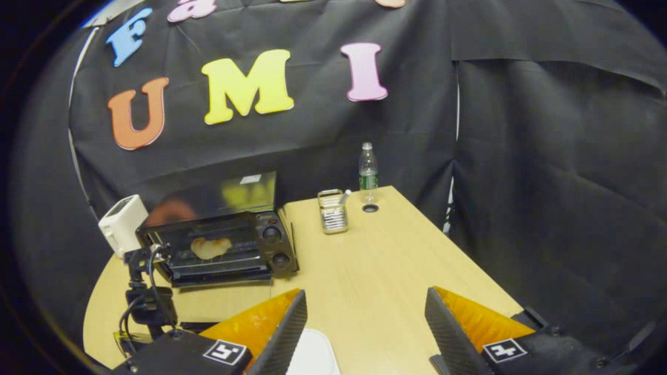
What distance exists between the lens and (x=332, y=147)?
95.9cm

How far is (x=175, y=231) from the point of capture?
414mm

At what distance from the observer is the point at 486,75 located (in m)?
0.74

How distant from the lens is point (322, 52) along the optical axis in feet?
2.68

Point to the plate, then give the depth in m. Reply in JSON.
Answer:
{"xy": [313, 363], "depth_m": 0.273}

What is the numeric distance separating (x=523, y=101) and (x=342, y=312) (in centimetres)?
97.2

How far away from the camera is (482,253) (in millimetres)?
945

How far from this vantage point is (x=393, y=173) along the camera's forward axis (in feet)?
3.43

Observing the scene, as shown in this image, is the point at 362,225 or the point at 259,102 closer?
the point at 362,225

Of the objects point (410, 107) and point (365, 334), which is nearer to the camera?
point (365, 334)

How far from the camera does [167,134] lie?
781mm

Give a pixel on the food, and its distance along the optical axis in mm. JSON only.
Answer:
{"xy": [212, 246], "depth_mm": 456}

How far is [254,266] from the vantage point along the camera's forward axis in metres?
0.48

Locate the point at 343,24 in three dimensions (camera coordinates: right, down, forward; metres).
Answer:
(0.013, -0.796, 0.778)

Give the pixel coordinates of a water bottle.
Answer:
[367, 170]

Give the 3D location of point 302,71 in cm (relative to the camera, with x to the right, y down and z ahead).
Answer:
(-13.8, -52.4, 83.4)

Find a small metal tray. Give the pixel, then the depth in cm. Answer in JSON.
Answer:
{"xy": [333, 211], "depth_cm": 65.4}

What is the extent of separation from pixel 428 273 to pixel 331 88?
2.689 ft

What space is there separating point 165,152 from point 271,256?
0.75 meters

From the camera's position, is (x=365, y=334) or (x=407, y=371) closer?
(x=407, y=371)

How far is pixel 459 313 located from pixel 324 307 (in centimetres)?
36.5
